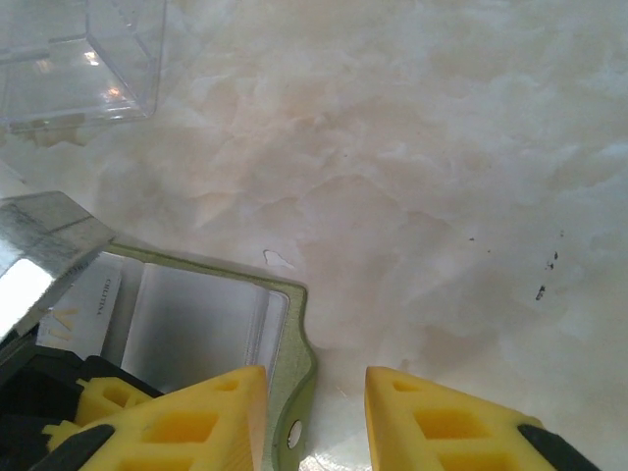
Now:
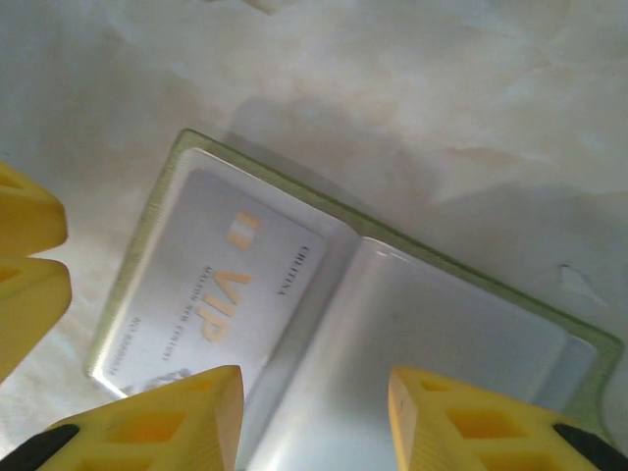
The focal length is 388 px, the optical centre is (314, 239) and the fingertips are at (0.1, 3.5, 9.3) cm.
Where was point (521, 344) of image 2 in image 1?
[237, 304]
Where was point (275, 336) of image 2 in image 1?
[100, 344]
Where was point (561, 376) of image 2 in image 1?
[266, 317]
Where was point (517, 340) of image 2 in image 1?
[234, 301]
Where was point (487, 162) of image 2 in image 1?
[212, 200]
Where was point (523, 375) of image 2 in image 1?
[242, 323]
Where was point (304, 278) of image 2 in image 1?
[111, 299]
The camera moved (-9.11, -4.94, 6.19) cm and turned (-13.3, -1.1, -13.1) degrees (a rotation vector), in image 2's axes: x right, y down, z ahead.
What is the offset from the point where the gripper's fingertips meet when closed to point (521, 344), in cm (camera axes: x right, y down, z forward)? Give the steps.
In image 1: (237, 304)
Lens distortion: small
Corrected for the turn = (237, 304) rotated by (13.3, 1.1, 13.1) degrees = (243, 196)
Shift in x = 243 - 521 = -278 px
Pixels from centre = 243 - 314 = -71 px
Depth = (focal length * move right - pixels from centre * move ahead) / shift = (388 * (-9.11) - (-71) * 6.19) / (-278) = (-3534.68 - (-439.49)) / (-278) = -3095.19 / (-278) = 11.1 cm
Right of the camera = (x - centre x) * depth / focal length = (521 - 314) * 11.1 / 388 = 5.9 cm
Down from the camera = (y - centre y) * depth / focal length = (344 - 239) * 11.1 / 388 = 3.0 cm
Offset = (right, down, depth) - fingertips = (5.9, 3.0, 11.1) - (0.1, 3.5, 9.3) = (5.8, -0.5, 1.8) cm
Is that point where the fingertips would close? no
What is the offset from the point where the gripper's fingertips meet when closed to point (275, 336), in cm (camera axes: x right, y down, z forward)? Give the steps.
In image 1: (100, 344)
Lens distortion: small
Corrected for the turn = (100, 344) rotated by (13.3, 1.1, 13.1) degrees = (106, 203)
Shift in x = 106 - 275 = -169 px
Pixels from centre = 106 - 314 = -208 px
Depth = (focal length * move right - pixels from centre * move ahead) / shift = (388 * (-9.11) - (-208) * 6.19) / (-169) = (-3534.68 - (-1287.52)) / (-169) = -2247.16 / (-169) = 13.3 cm
Right of the camera = (x - centre x) * depth / focal length = (275 - 314) * 13.3 / 388 = -1.3 cm
Down from the camera = (y - centre y) * depth / focal length = (336 - 239) * 13.3 / 388 = 3.3 cm
Offset = (right, down, depth) - fingertips = (-1.3, 3.3, 13.3) - (0.1, 3.5, 9.3) = (-1.4, -0.2, 4.0) cm
Is that point where the fingertips would close? no
